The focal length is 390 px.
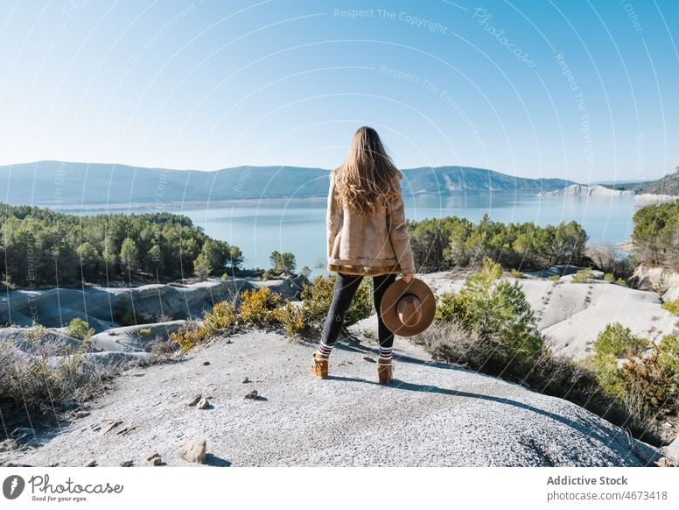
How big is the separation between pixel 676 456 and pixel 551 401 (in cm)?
109

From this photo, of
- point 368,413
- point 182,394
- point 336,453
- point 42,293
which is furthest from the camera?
point 42,293

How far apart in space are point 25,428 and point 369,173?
3567 mm

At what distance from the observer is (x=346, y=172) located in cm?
330

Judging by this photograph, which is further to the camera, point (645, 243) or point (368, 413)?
point (645, 243)

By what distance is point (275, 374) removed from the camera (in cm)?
394

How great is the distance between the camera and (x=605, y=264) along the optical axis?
28.4 meters

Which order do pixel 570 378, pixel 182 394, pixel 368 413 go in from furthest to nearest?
pixel 570 378 > pixel 182 394 > pixel 368 413

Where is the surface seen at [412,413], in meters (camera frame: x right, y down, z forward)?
(0.55, 1.19, 2.97)

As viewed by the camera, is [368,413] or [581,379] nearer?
[368,413]

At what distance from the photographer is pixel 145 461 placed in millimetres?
2498

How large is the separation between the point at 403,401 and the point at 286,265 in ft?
51.4

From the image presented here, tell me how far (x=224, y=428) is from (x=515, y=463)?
6.41 feet

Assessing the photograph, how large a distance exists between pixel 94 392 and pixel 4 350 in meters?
0.95

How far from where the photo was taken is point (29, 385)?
3725 millimetres

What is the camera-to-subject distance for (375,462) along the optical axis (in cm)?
236

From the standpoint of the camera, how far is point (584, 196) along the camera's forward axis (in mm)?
7352

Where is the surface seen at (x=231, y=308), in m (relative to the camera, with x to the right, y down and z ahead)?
(-1.63, 0.81, 5.91)

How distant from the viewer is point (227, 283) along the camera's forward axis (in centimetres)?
2886

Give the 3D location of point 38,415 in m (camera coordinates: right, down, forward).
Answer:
(-2.69, 1.44, 3.49)

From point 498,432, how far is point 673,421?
359 centimetres

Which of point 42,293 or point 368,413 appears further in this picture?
point 42,293

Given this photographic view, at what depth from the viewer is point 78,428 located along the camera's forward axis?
3.24 m
